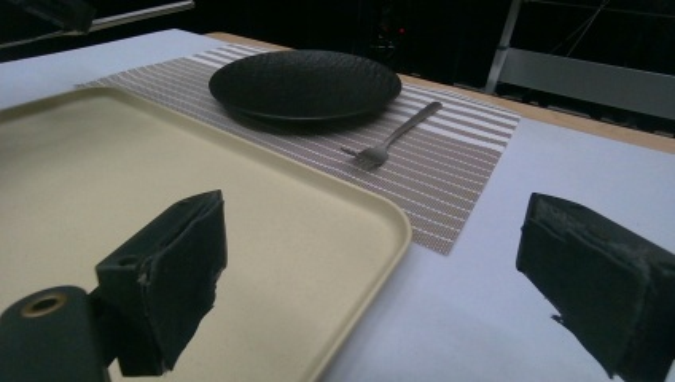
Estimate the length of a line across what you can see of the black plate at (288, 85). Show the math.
True span ≈ 20.2 cm
Edge pixels: (209, 86), (400, 86)
Span in pixels = 400 - 209 = 191 px
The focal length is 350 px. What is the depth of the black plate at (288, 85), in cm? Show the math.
Distance from the camera = focal length × true span / span in pixels = 350 × 20.2 / 191 = 37.0 cm
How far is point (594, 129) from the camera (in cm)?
40.1
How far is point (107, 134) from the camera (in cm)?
31.0
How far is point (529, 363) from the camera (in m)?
0.162
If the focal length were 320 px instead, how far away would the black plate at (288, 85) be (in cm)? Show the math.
Distance from the camera = focal length × true span / span in pixels = 320 × 20.2 / 191 = 33.8 cm
